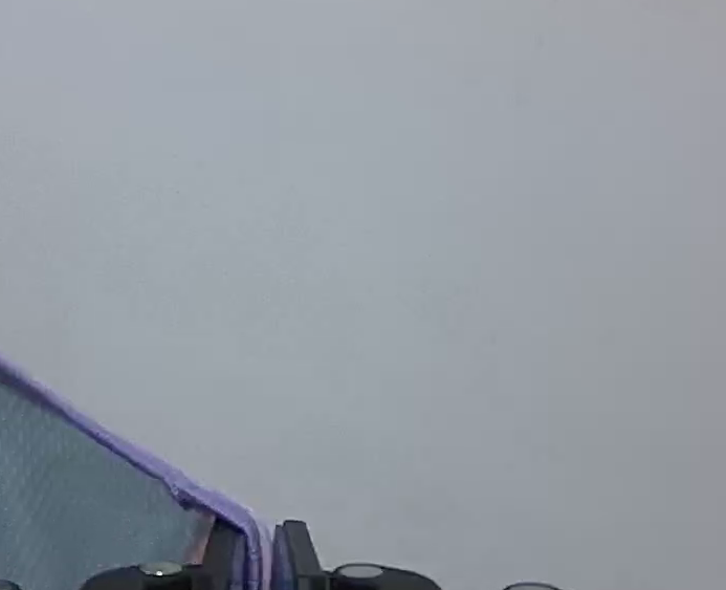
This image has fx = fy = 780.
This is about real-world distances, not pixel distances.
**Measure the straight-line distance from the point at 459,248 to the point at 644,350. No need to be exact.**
About 18 cm

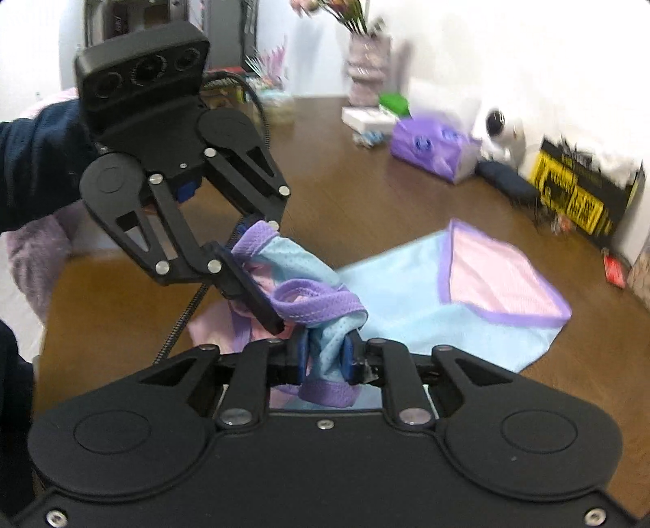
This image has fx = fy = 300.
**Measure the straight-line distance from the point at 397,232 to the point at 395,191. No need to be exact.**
About 11 cm

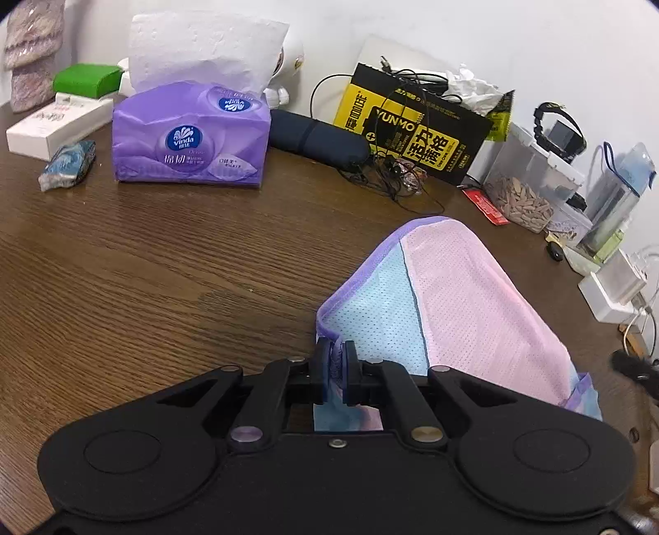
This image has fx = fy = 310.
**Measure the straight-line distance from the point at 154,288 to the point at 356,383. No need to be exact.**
About 13 cm

